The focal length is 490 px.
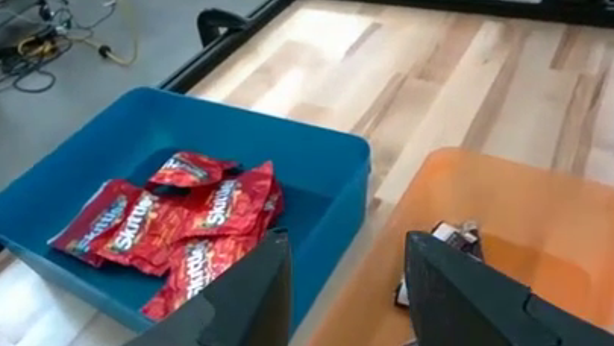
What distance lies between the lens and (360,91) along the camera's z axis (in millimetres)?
518

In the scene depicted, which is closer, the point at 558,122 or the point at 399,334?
the point at 399,334

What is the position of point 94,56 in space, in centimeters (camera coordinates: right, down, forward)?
(-118.6, -64.9, 271.8)

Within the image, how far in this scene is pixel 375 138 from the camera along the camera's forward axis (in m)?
0.460

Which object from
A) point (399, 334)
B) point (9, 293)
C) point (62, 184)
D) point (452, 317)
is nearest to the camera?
point (452, 317)

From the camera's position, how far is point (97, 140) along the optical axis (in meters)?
0.445

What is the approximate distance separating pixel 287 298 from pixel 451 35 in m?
0.539

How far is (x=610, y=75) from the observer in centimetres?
47.2

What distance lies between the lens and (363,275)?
28.4 centimetres

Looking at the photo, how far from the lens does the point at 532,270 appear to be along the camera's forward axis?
0.334 metres

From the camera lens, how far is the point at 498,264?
0.341 meters

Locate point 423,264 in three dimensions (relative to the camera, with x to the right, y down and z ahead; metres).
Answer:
(0.022, 0.017, 0.091)

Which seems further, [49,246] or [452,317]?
[49,246]

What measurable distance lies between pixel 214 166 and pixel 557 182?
273mm

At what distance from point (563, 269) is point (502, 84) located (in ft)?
0.730

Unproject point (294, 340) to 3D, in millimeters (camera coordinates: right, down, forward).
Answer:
(-8, 110, 325)

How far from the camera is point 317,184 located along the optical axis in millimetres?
410

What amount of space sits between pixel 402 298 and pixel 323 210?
4.26 inches

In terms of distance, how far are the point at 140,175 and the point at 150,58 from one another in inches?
90.81

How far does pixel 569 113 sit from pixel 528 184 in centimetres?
16.6

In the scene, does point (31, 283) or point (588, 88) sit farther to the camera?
point (588, 88)

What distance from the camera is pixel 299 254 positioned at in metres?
0.292

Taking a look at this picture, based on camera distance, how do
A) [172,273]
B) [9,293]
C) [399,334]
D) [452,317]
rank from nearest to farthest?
[452,317], [399,334], [172,273], [9,293]
